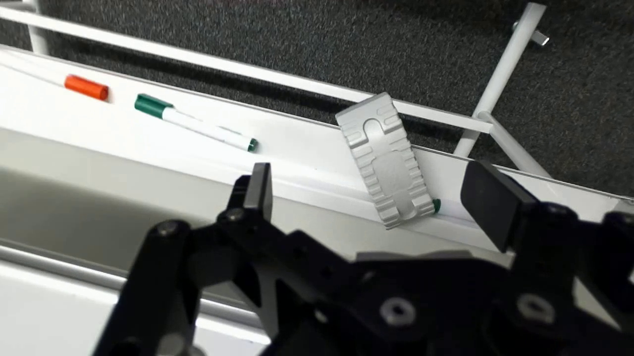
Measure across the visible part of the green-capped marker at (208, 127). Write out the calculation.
Real size ≈ 13.6 cm
Opposite edges: (136, 100), (257, 146)
Size in the image = √((257 − 136)² + (146 − 100)²) = 129 px
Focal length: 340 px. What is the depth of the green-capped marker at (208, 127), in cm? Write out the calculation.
Distance = focal length × real size ÷ size in the image = 340 × 13.6 ÷ 129 = 35.8 cm
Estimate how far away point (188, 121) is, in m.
0.36
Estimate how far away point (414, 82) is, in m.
1.00
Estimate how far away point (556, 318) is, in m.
0.07
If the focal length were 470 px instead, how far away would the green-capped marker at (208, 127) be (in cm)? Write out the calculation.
Distance = focal length × real size ÷ size in the image = 470 × 13.6 ÷ 129 = 49.6 cm
